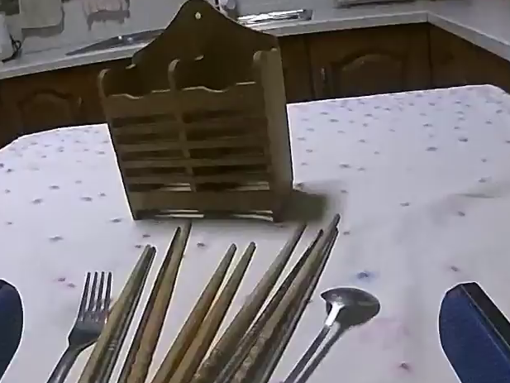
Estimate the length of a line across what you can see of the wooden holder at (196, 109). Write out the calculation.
Physical size ≈ 19.0 cm
Opposite edges: (183, 5), (203, 214)
Size in the image = sqrt((203 - 183)^2 + (214 - 5)^2) = 210 px
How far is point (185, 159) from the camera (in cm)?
42.8
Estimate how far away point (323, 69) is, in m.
1.469
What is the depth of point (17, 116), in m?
1.674
